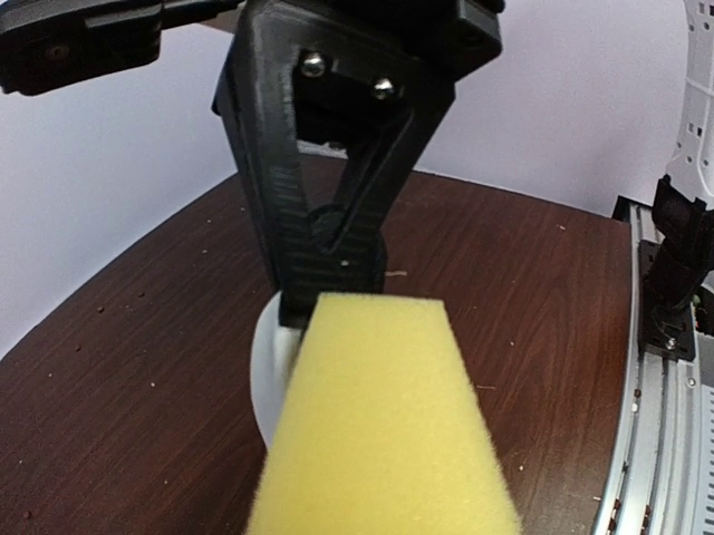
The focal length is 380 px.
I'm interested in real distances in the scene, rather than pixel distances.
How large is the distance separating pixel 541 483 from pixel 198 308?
40.1 centimetres

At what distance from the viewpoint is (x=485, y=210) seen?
518mm

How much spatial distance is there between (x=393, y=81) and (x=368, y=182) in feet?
0.097

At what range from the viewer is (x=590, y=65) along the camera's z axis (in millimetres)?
420

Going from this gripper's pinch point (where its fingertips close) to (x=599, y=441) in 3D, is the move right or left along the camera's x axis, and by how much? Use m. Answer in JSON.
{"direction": "right", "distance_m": 0.192}

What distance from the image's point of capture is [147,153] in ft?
1.817

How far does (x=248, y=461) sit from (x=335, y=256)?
0.252 meters

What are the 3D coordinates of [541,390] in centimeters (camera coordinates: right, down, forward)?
(15.4, 9.9, 29.7)

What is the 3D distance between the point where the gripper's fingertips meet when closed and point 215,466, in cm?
24.3

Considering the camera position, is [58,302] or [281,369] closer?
[281,369]

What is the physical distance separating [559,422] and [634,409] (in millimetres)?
79

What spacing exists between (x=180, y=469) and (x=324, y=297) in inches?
11.06

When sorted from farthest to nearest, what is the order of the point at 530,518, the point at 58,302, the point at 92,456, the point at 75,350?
the point at 58,302 → the point at 75,350 → the point at 92,456 → the point at 530,518

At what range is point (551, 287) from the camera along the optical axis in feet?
1.284

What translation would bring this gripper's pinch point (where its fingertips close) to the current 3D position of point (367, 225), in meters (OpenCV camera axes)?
(-0.001, -0.067, 0.010)

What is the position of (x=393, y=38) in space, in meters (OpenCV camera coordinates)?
(0.007, -0.068, 0.091)

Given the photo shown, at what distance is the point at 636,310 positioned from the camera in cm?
34.6

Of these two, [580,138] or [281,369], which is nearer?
[281,369]

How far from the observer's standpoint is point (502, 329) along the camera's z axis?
35.5cm

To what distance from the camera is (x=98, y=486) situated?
249 mm

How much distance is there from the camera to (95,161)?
1.554 ft

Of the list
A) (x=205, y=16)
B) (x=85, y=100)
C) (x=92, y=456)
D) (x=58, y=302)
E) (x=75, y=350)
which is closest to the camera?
(x=205, y=16)

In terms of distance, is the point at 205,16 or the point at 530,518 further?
the point at 530,518

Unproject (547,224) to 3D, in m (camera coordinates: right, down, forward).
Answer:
(0.251, -0.075, 0.480)

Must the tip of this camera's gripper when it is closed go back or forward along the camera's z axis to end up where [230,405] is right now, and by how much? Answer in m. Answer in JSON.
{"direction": "forward", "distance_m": 0.224}

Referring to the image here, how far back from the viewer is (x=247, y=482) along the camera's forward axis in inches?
10.27

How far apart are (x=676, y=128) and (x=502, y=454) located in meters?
0.525
